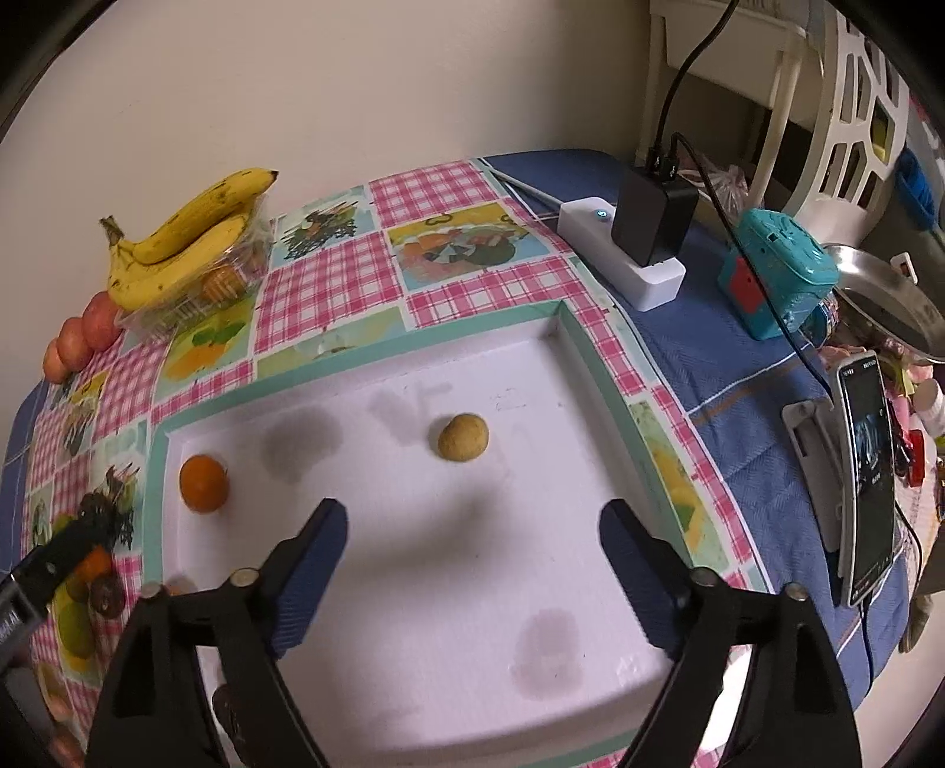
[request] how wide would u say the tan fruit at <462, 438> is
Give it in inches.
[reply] approximately 1.0 inches
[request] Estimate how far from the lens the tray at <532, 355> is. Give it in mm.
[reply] approximately 216 millimetres
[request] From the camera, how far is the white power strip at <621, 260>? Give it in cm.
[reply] approximately 22.9 centimetres
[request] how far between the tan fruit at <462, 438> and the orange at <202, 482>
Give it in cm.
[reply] approximately 15.2 centimetres
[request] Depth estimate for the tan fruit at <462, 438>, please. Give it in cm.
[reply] approximately 17.4 centimetres
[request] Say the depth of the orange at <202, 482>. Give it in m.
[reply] approximately 0.162 metres
